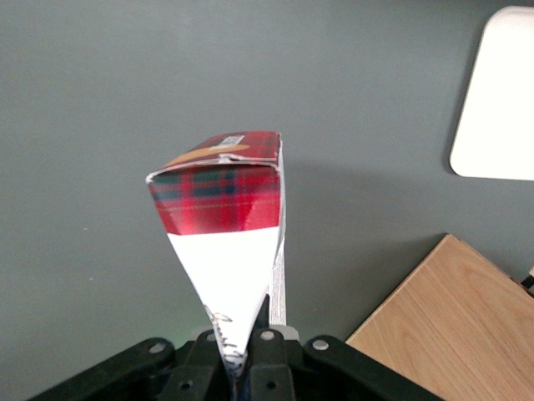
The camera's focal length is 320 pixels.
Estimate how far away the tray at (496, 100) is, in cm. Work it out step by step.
True size: about 26.2 cm
Edge pixels: (491, 17), (491, 178)
Size in pixels = 178 - 17 = 161 px
Distance = focal length * true size / size in pixels = 320 * 26.2 / 161 = 52.1 cm
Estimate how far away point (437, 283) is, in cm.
59.7
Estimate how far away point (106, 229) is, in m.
0.614
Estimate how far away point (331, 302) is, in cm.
68.8
